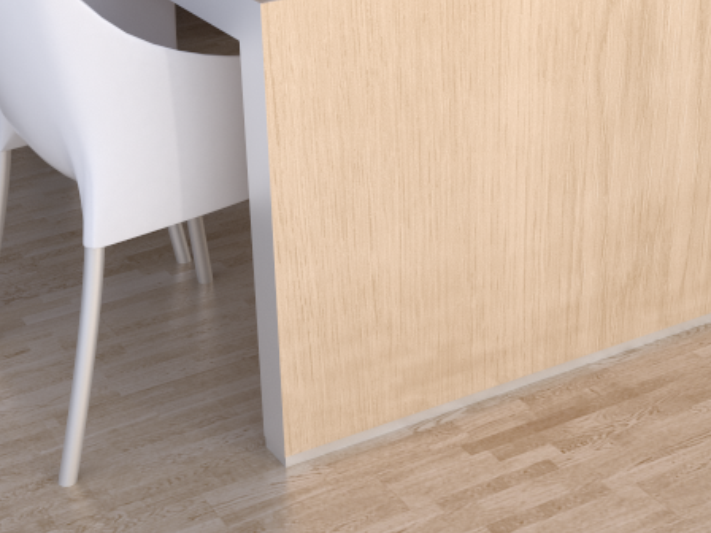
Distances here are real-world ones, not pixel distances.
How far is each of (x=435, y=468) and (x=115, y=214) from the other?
2.00 feet

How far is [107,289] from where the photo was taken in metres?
2.64

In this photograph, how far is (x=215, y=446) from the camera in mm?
2172

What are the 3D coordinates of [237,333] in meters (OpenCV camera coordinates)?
(-0.21, 0.12, 2.48)

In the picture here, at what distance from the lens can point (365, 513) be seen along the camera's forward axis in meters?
2.02

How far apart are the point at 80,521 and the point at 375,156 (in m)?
0.68

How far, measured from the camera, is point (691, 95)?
2.24m

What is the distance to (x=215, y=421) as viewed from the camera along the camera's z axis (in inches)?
88.0

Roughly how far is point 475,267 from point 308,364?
30cm

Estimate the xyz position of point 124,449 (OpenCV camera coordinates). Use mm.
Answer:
(-360, 286, 2169)

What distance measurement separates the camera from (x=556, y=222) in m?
2.20

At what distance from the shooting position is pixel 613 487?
6.78 ft

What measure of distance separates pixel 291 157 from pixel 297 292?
206 millimetres

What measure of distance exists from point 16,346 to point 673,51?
1204 millimetres

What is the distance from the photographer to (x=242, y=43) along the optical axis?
1867mm

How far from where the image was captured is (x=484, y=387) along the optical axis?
2.27m

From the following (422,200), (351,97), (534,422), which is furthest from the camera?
(534,422)

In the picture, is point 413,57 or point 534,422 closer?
point 413,57

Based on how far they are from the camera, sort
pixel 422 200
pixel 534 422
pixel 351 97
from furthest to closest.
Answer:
pixel 534 422, pixel 422 200, pixel 351 97

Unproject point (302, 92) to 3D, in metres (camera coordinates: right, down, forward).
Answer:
(-0.07, -0.23, 1.87)

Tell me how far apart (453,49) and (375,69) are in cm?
12

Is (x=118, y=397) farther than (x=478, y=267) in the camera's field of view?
Yes

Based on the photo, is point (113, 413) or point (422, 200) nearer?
point (422, 200)
